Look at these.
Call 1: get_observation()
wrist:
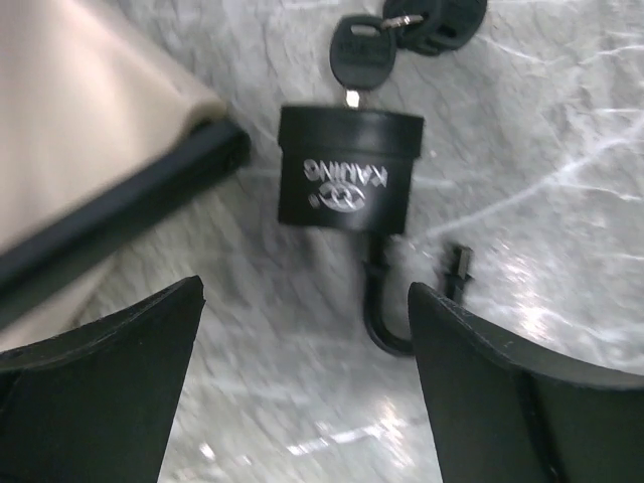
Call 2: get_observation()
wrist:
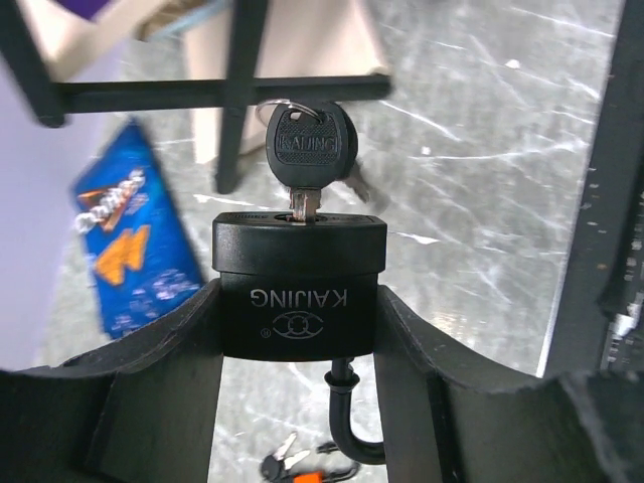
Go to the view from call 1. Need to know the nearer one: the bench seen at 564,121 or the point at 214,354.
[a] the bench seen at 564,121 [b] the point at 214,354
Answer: a
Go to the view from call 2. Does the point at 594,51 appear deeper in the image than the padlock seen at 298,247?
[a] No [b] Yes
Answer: b
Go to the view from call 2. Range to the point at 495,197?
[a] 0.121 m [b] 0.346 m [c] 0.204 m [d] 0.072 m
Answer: b
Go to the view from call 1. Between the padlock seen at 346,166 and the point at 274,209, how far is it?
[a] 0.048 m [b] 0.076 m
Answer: a
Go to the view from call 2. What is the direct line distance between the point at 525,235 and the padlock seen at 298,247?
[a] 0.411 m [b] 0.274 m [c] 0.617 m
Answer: b
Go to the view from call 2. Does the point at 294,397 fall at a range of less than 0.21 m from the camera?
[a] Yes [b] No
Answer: b
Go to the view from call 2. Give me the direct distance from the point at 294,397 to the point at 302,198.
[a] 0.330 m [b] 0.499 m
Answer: a
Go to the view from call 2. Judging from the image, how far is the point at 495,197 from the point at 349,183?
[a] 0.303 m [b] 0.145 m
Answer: b
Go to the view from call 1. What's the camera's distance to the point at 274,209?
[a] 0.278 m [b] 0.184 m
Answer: b
